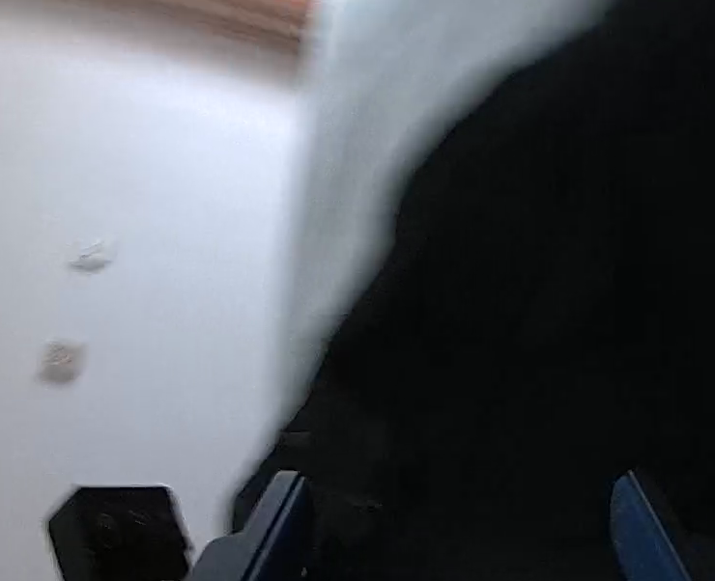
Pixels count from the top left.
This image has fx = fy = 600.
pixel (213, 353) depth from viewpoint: 142.9 centimetres.
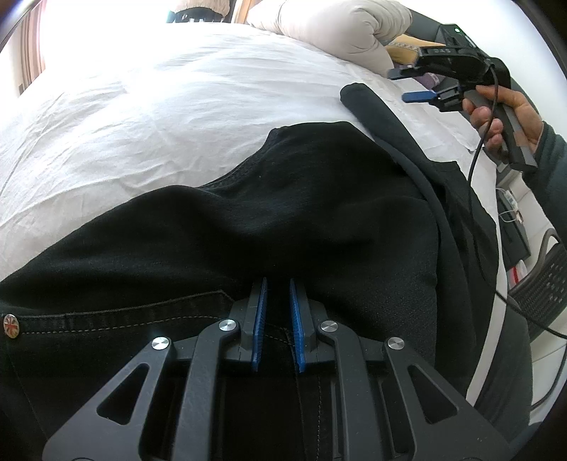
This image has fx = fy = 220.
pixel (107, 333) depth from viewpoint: 7.5 centimetres.
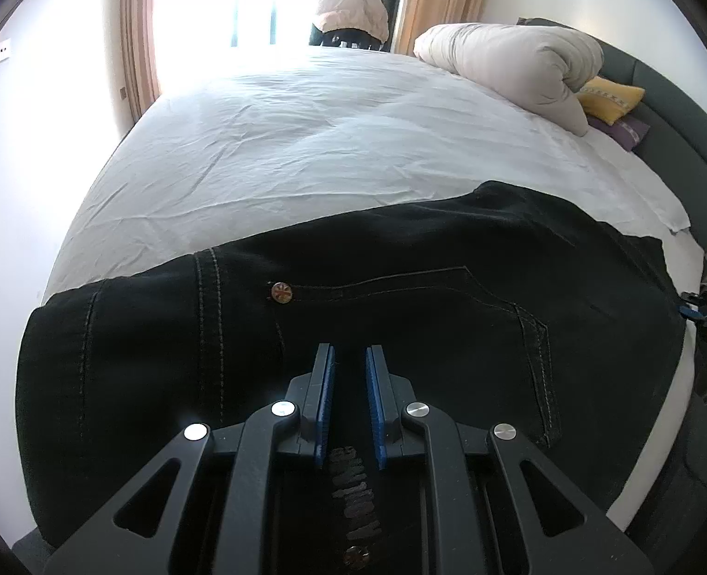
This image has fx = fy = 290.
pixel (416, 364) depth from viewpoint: 13.4 centimetres.
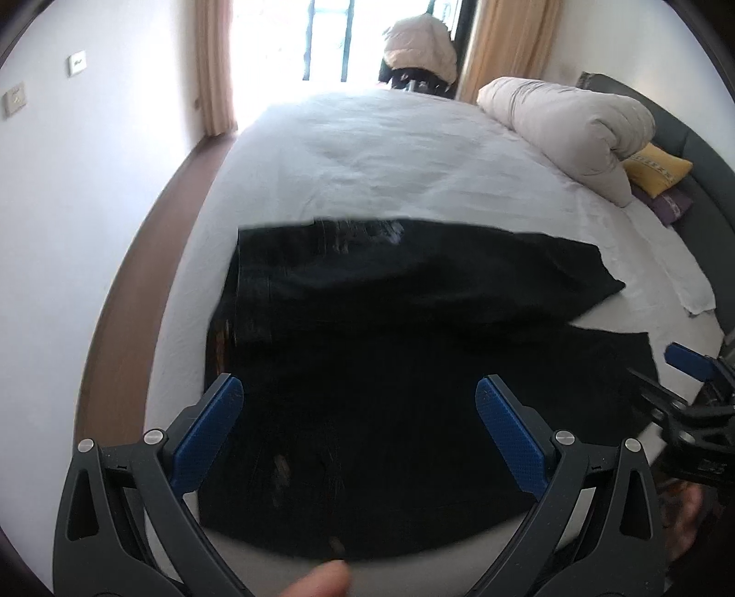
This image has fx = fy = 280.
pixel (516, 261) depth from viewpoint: 43.7 centimetres.
